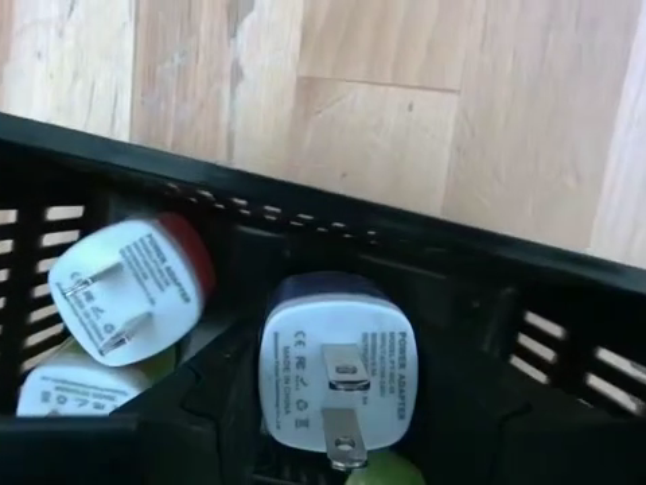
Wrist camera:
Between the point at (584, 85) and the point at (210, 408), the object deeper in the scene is the point at (584, 85).
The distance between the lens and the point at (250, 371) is 3 inches.
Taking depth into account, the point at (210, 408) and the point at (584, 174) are 5 inches apart.
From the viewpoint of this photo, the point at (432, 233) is 3 inches away.
